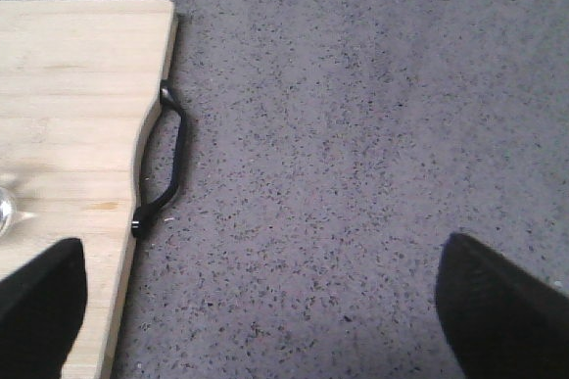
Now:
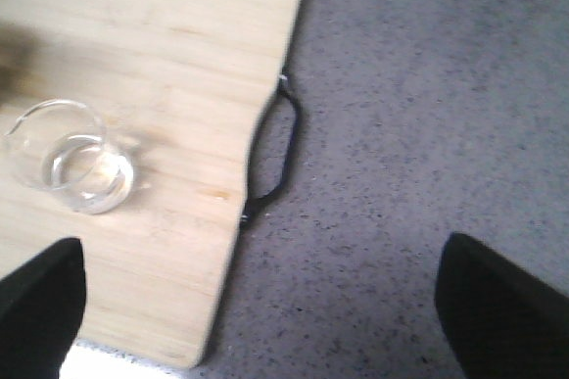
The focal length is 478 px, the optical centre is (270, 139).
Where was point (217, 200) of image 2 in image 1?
[105, 211]
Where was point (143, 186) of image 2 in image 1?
[24, 216]
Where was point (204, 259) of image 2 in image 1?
[95, 271]
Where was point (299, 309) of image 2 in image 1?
[209, 305]
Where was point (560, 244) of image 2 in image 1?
[457, 181]
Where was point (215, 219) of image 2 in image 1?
[104, 231]
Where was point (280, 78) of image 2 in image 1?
[161, 90]
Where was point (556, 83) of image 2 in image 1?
[421, 48]
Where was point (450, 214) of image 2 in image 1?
[346, 177]
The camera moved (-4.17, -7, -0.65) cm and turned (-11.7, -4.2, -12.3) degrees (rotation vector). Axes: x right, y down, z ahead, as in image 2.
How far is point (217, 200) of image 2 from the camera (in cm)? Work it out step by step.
Same point in image 1: (105, 211)
Lens distortion: small
Without the rotation = (105, 211) rotated by (11.7, 4.2, 12.3) degrees = (143, 81)
Shift in y = 81 - 200 = -119 px
Pixels from centre = 81 - 139 = -58 px
Depth = (focal length · move down - pixels from centre · move ahead) / shift = (478 · (-7) - (-58) · (-0.65)) / (-119) = (-3346 - 37.7) / (-119) = -3383.7 / (-119) = 28.4 cm
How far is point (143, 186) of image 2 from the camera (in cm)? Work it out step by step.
Same point in image 1: (24, 216)
Lens distortion: small
Without the rotation = (24, 216) rotated by (11.7, 4.2, 12.3) degrees = (67, 69)
Shift in y = 69 - 186 = -117 px
Pixels from centre = 69 - 139 = -70 px
Depth = (focal length · move down - pixels from centre · move ahead) / shift = (478 · (-7) - (-70) · (-0.65)) / (-117) = (-3346 - 45.5) / (-117) = -3391.5 / (-117) = 29.0 cm
